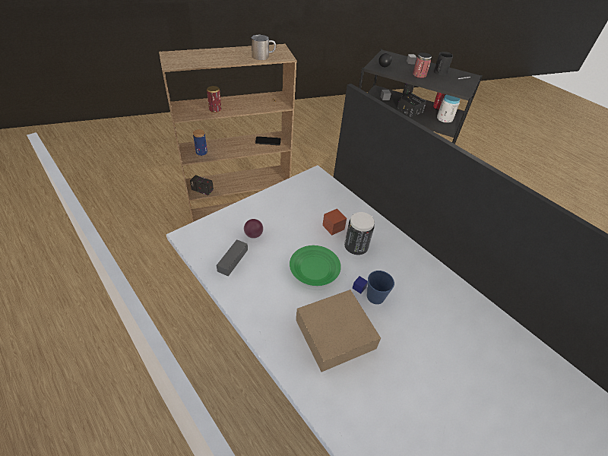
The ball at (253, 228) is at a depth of 131 centimeters.
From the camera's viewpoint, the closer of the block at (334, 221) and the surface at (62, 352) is the block at (334, 221).
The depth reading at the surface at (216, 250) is 131 centimeters.
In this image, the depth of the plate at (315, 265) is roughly 129 centimeters.
